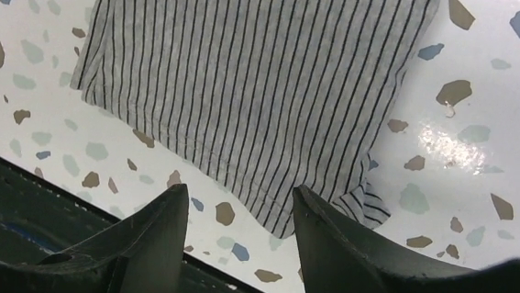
gap fingertips the striped cloth @ (249, 44) = 9 cm.
